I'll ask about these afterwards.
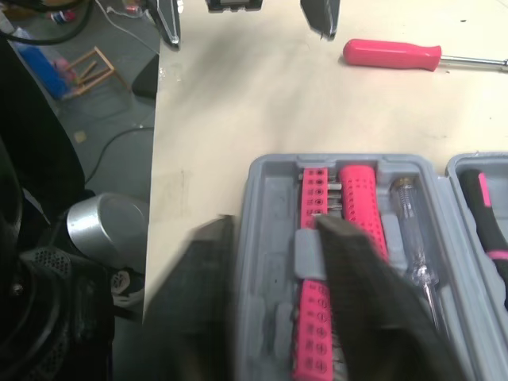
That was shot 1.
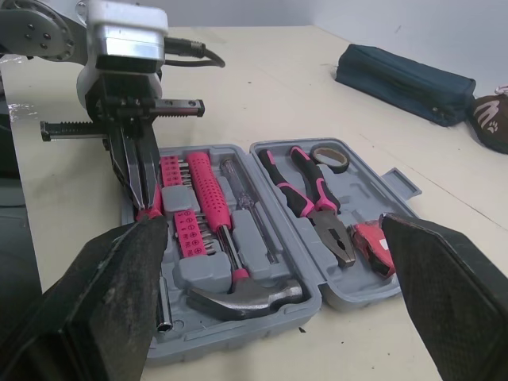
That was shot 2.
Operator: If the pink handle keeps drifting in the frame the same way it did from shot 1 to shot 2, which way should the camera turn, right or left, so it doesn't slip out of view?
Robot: Left
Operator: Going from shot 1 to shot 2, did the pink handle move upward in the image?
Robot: No
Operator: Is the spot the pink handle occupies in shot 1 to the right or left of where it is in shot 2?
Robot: Right
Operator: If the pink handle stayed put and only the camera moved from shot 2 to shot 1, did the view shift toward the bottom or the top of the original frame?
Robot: The bottom
